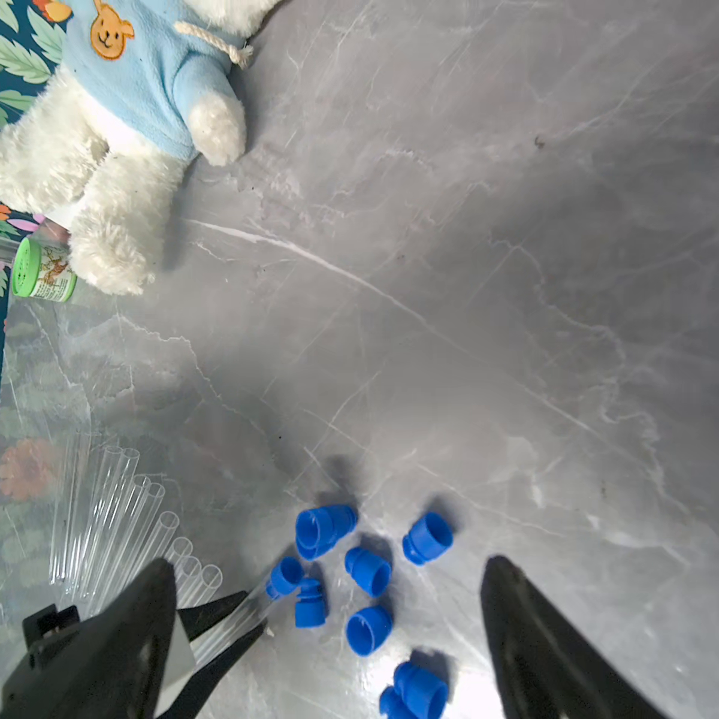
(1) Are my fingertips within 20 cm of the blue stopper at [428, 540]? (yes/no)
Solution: yes
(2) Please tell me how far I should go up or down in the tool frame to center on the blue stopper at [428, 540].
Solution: The TCP, moving up or down in the end effector's frame to center on the blue stopper at [428, 540], needs to go 5.5 cm down.
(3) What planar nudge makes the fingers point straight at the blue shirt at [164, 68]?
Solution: 11.1 cm to the left and 12.7 cm up, then it's aligned.
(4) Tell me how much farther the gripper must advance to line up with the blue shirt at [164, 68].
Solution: 27.3 cm.
